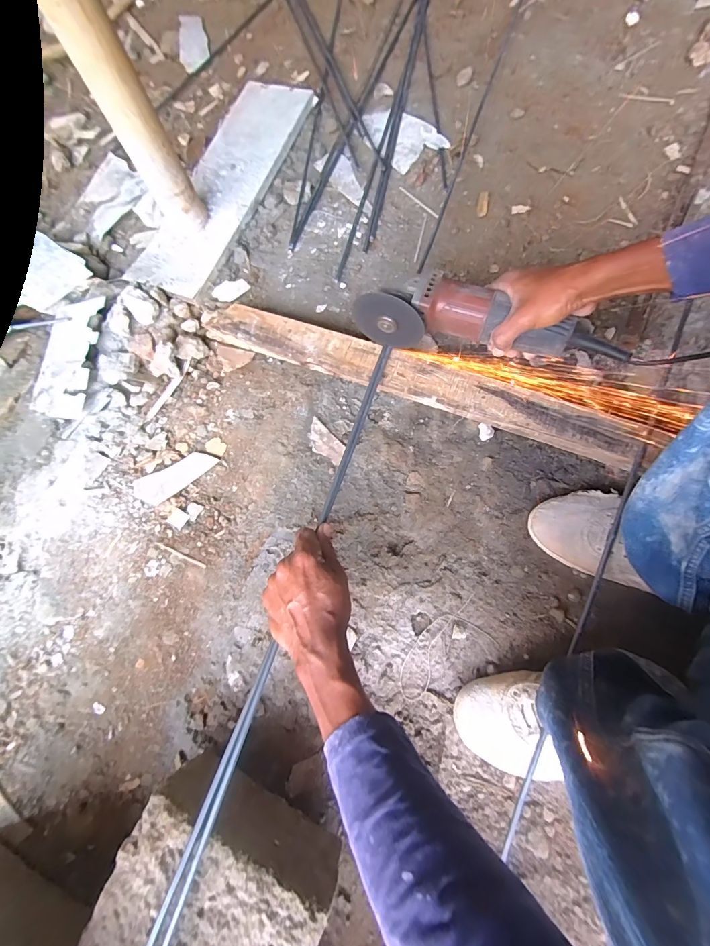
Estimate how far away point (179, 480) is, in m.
0.56
